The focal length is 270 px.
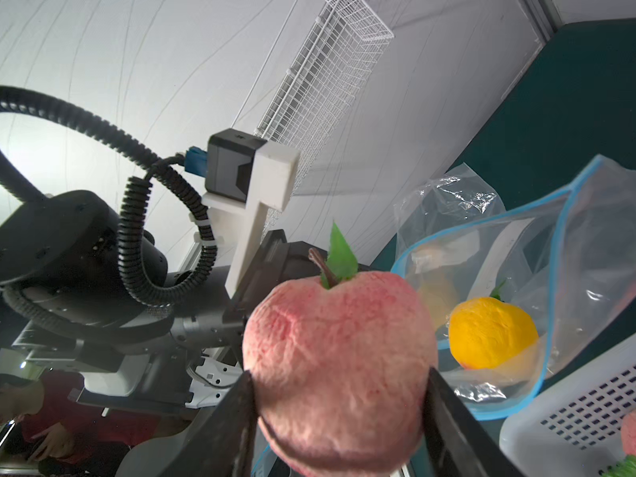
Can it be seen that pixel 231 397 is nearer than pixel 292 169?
Yes

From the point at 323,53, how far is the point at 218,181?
0.435 metres

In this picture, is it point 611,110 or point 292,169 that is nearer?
point 292,169

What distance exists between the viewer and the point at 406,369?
3.16 inches

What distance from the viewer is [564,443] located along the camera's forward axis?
263 mm

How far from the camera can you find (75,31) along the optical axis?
1.469 feet

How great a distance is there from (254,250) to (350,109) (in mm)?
455

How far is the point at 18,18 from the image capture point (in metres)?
0.435

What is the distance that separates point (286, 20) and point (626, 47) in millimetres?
573

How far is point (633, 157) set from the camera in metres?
0.342

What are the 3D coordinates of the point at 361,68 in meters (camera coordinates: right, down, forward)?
(0.085, -0.305, 0.506)

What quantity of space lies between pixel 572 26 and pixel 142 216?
81.0 cm

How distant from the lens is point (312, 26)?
467 mm

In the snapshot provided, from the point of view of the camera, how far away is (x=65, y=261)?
15.6 cm

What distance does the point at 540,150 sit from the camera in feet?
1.499

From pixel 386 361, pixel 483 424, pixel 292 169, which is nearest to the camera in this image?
pixel 386 361

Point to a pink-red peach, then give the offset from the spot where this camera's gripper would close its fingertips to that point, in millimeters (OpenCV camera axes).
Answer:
(338, 326), offset (-1, -23, -11)

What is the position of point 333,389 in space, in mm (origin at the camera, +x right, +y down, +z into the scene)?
(5, 41, 79)
